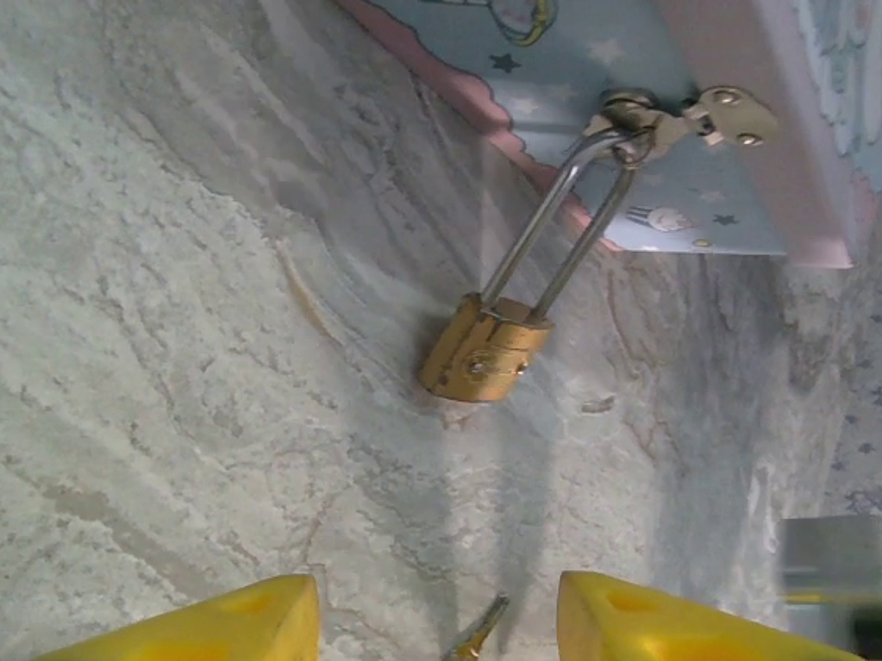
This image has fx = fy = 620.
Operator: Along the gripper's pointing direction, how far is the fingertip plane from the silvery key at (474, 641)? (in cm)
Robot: 7 centimeters
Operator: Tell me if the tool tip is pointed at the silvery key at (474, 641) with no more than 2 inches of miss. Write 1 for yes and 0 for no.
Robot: 0
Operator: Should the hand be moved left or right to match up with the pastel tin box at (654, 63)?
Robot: right
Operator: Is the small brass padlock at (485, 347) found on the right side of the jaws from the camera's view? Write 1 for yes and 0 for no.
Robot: 1
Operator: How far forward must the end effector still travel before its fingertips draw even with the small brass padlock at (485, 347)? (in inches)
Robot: 3 inches
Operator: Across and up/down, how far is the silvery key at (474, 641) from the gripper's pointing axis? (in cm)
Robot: right 1 centimeter, down 9 centimeters
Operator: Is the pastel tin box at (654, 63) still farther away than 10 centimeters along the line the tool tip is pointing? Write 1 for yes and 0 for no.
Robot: 0
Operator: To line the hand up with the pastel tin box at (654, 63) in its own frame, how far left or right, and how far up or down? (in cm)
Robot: right 4 centimeters, up 8 centimeters
